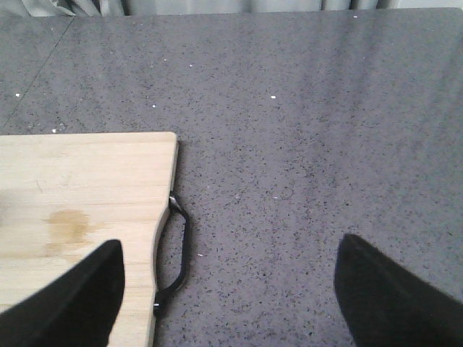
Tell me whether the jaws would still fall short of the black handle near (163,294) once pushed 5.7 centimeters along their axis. yes
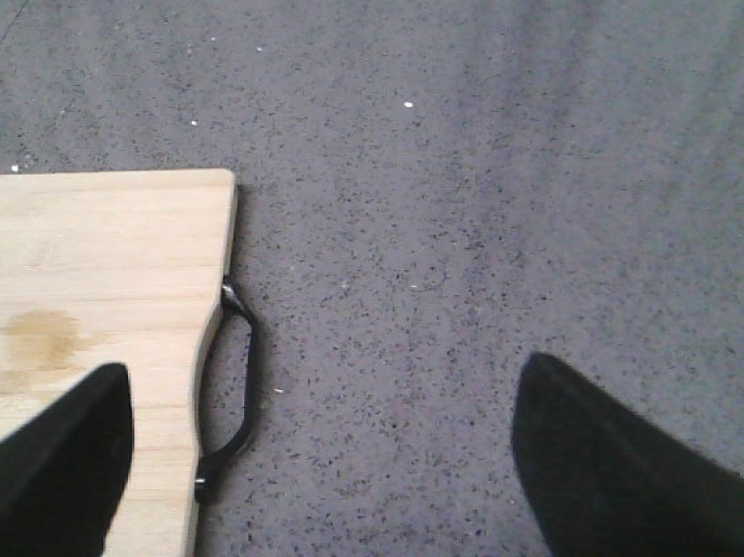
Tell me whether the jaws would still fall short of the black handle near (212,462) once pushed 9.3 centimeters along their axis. yes
